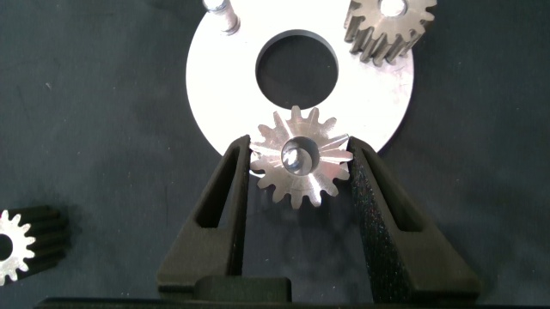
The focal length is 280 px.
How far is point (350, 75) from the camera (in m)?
0.163
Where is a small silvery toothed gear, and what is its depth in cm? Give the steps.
Location: (33, 226)
Opposite edges: (34, 207), (34, 273)
Span in the image = 273 - 207 = 66 px
Real span ~ 3.8 cm
Depth = focal length * real span / span in the image = 280 * 3.8 / 66 = 16.1 cm
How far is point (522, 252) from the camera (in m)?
0.157
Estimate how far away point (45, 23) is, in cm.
18.7
